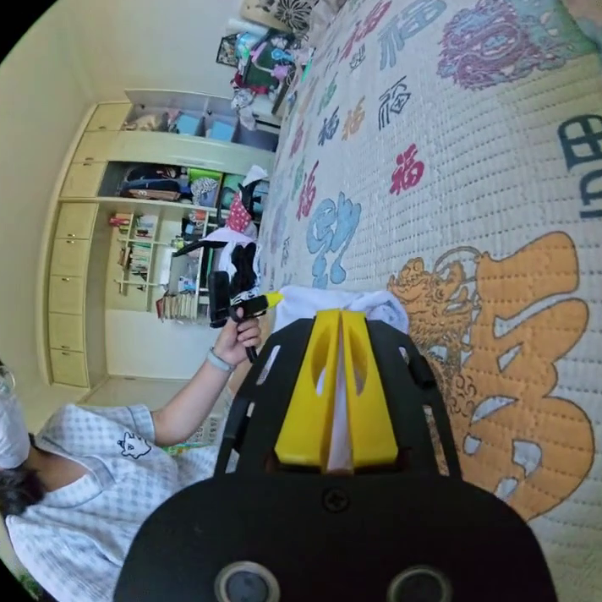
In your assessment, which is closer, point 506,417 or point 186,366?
point 506,417

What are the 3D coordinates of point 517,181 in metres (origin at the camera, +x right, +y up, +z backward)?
(0.112, 0.069, -0.084)

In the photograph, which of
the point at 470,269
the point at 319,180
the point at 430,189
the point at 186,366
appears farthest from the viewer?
the point at 186,366

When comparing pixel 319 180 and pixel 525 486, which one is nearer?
pixel 525 486

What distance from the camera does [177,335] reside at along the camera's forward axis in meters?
2.742

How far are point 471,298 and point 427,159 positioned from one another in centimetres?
11.7

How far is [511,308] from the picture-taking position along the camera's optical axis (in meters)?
0.087

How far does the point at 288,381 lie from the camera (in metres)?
0.080

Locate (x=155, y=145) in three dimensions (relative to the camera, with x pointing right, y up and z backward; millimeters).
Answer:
(-1594, 1641, -2009)

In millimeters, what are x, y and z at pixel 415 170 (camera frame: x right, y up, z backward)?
(88, 108, -162)

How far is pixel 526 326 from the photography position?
0.257 ft

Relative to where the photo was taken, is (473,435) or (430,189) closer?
(473,435)

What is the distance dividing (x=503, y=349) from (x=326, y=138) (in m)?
0.420

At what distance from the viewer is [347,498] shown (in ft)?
0.135

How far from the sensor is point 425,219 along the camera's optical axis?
15.2cm

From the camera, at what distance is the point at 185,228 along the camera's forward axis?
8.348 feet

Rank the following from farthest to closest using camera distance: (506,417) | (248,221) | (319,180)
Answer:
1. (248,221)
2. (319,180)
3. (506,417)

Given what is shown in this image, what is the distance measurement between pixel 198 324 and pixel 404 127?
2935 millimetres

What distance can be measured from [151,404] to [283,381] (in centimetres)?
279.1

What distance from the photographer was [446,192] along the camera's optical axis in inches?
5.28

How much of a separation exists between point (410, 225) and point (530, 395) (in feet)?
0.466

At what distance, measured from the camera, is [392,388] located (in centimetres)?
7.1

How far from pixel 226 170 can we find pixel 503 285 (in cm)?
274.0
